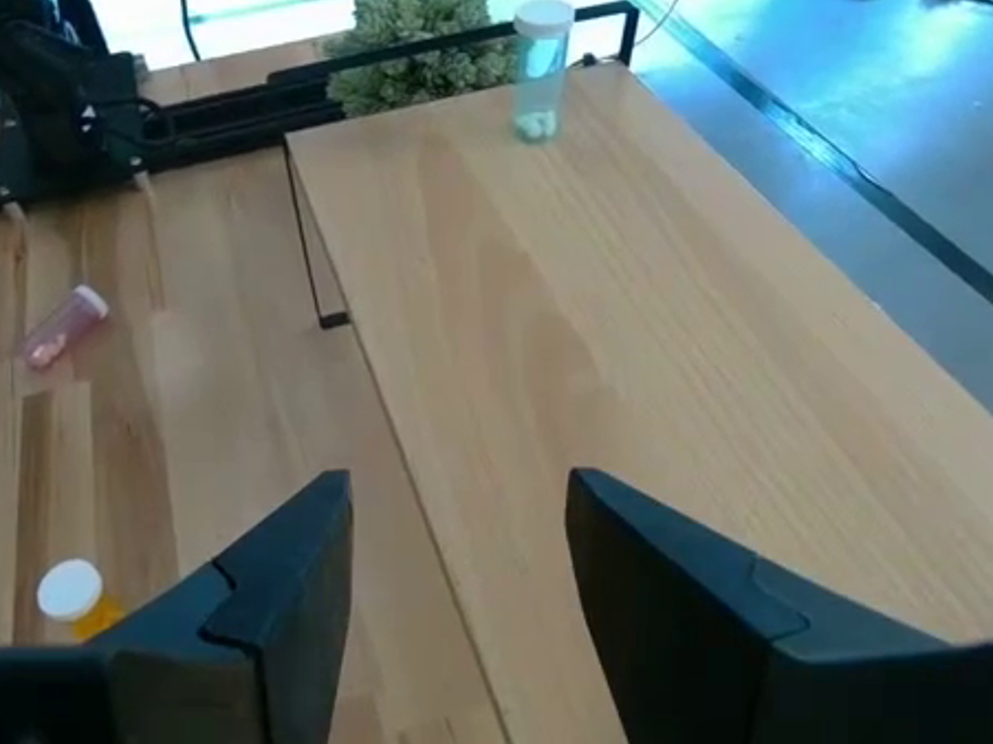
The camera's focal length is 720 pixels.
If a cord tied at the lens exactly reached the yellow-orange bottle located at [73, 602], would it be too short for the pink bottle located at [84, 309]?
yes
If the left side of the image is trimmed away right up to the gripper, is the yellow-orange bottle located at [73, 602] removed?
yes
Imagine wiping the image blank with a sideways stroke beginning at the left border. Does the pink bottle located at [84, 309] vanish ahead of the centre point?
yes
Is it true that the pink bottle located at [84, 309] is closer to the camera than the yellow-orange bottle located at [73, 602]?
no
